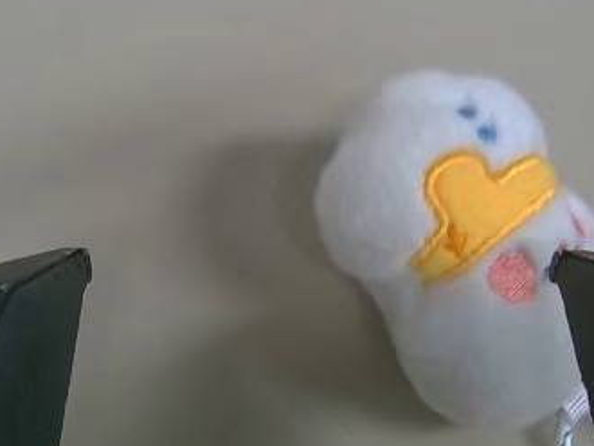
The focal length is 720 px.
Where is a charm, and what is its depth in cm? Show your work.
Pixel: (467, 249)
Opposite edges: (378, 97), (566, 397)
Size in pixels = √((566 - 378)² + (397 - 97)²) = 354 px
Real size ≈ 6.7 cm
Distance from the camera = focal length · real size / size in pixels = 720 · 6.7 / 354 = 13.6 cm
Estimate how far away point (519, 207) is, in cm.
13.2
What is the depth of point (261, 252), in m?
0.158
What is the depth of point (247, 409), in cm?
13.5
